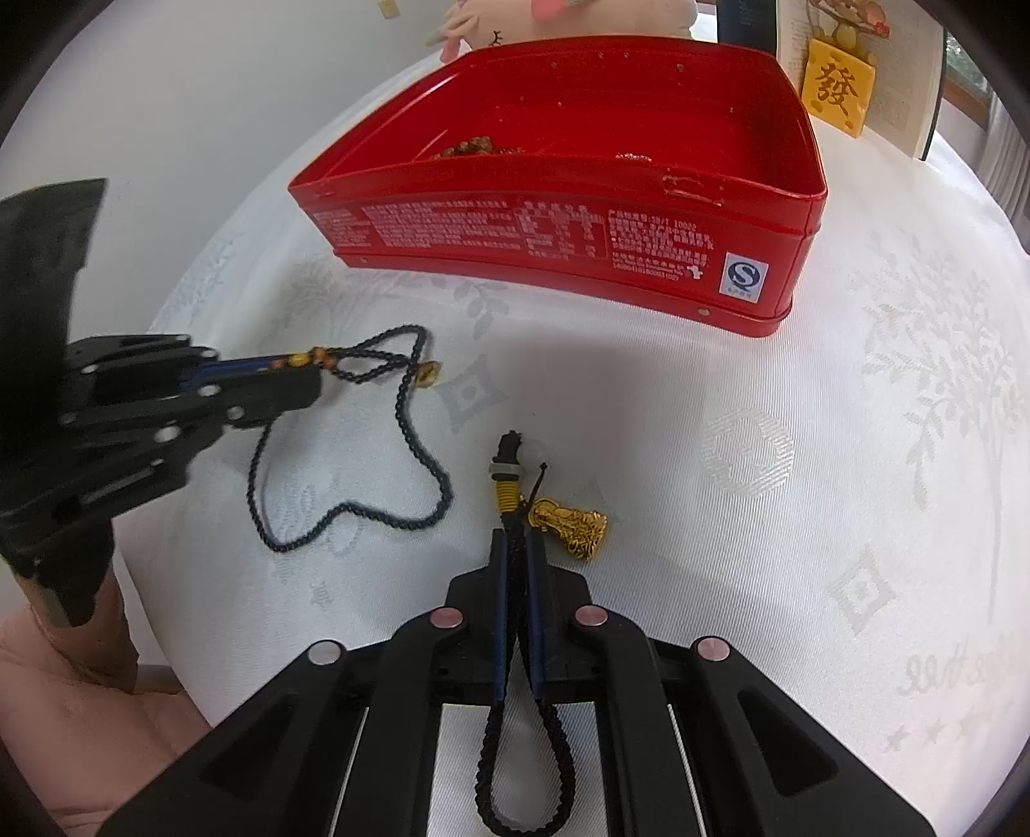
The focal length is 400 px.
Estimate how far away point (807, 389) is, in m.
0.117
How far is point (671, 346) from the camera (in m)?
0.138
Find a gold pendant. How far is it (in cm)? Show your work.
Location: (580, 530)
Endpoints: (529, 512), (601, 540)
Size in the image = sqrt((601 - 529)^2 + (540 - 512)^2) = 77 px
Actual size: about 2.5 cm
Distance from the camera = focal length * actual size / size in the image = 400 * 2.5 / 77 = 13.0 cm
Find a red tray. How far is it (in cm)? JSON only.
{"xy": [663, 178], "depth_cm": 9.0}
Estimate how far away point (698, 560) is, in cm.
10.8
